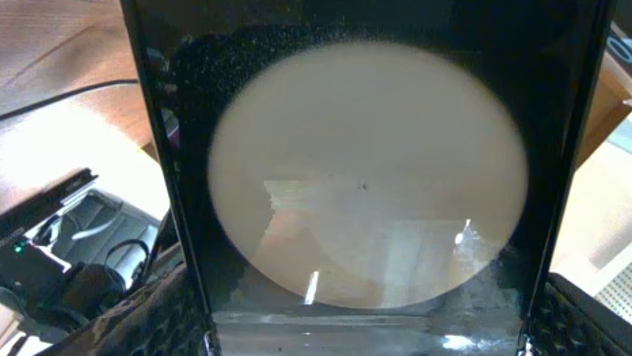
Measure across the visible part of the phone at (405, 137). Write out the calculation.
Physical size ~ 7.0 cm
Edge pixels: (155, 137), (579, 137)
Size in pixels = 579 - 155 = 424 px
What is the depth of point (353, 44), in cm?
6.6
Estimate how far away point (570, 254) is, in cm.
251.7
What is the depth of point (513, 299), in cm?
8.9
